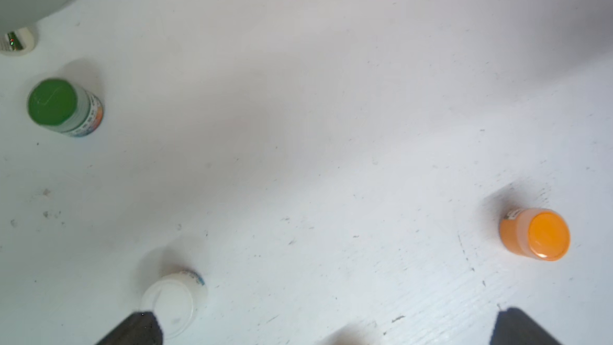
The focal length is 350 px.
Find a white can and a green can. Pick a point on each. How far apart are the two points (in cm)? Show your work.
White can: at (175, 299), depth: about 22.3 cm
Green can: at (62, 106), depth: about 23.1 cm
Difference in the image plane: about 13.9 cm
Depth difference = 23.1 - 22.3 = 0.8 cm
Straight-line distance = sqrt(difference in the image plane^2 + depth difference^2) = sqrt(13.9^2 + 0.8^2) = 13.9 cm
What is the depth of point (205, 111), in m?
0.274
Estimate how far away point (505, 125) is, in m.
0.294
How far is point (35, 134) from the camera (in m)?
0.260
